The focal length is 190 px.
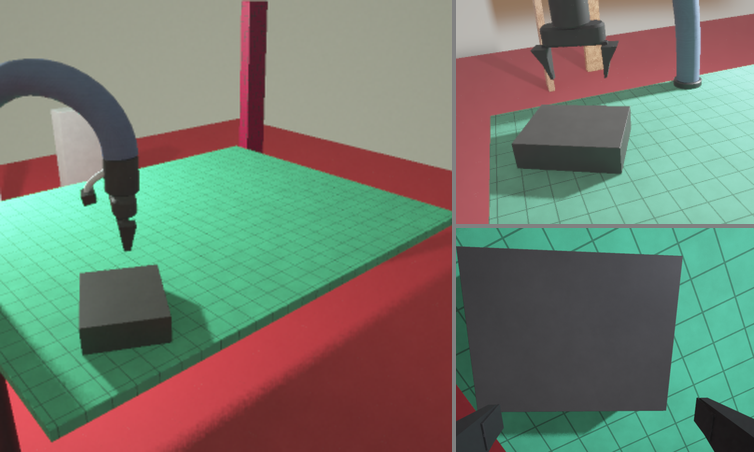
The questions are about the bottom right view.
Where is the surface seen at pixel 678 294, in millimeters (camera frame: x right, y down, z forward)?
(82, -50, 212)

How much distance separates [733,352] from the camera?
0.302 m

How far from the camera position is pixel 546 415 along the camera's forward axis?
30.8 cm

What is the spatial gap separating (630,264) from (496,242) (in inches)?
7.23

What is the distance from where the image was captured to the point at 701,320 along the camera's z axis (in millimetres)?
288

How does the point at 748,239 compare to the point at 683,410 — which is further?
the point at 683,410

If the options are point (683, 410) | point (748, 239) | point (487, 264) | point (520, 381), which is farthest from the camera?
point (683, 410)

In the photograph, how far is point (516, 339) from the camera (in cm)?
21.3

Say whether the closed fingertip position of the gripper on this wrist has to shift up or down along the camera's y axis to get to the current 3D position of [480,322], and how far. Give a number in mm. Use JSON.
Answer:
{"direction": "up", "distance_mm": 59}

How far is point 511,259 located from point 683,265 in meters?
0.222

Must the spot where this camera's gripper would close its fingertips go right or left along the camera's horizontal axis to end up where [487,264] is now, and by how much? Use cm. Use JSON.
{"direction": "left", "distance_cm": 11.8}

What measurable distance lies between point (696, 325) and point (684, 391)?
0.109 m

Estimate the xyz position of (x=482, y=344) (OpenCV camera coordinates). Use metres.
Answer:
(-0.136, 0.005, 0.212)

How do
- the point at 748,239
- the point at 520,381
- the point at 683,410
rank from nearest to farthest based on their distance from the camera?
the point at 520,381 → the point at 748,239 → the point at 683,410

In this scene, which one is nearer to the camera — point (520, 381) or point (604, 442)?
point (520, 381)

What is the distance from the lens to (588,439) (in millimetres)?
322

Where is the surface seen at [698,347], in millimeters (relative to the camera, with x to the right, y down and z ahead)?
(148, 13, 298)

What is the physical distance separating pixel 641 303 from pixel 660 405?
13.2 centimetres

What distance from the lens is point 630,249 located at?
26.1cm

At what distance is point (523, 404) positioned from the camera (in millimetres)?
230

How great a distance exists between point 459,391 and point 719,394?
1.536 m

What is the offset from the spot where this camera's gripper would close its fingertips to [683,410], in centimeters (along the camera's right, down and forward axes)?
(13.5, 7.8, 21.5)

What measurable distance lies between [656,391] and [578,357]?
0.106 metres

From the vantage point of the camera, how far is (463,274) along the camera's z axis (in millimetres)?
195

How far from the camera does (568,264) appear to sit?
7.82 inches

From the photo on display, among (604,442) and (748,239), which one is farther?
(604,442)

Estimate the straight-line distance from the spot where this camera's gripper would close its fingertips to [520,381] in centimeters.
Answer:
15.3
